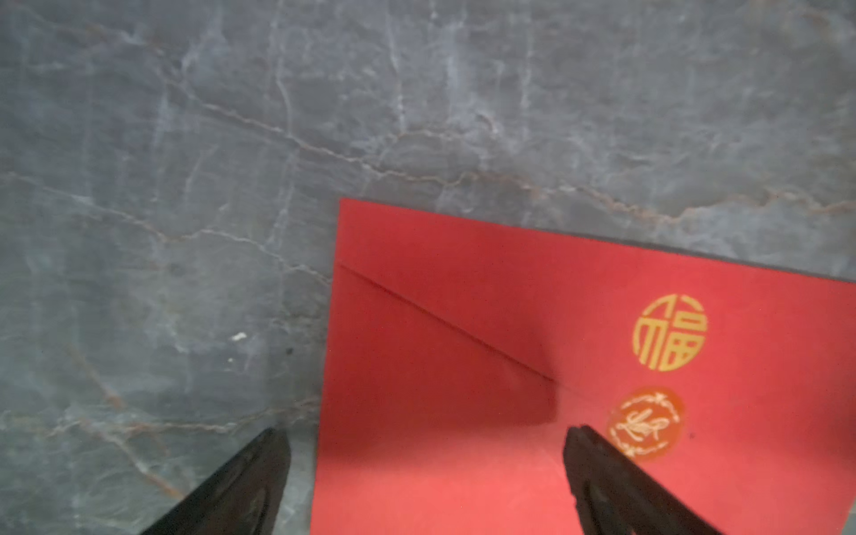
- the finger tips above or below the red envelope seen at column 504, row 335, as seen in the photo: below
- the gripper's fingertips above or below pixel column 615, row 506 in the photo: above
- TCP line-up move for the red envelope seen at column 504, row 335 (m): right by 0.025, then up by 0.027
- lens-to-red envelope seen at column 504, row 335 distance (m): 0.095
